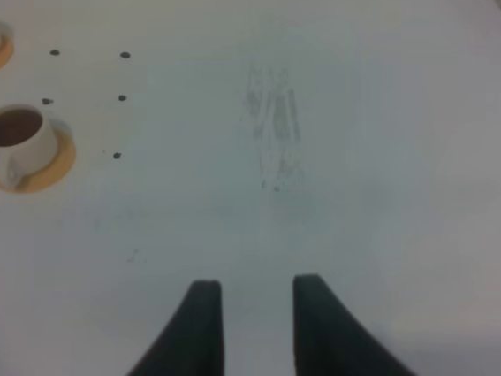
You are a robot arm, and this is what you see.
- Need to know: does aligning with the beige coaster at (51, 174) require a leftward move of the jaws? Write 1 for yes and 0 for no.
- 1
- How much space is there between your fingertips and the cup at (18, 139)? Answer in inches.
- My estimate: 14.8 in.
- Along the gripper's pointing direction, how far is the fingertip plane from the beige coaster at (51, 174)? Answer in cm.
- 31.2 cm forward.
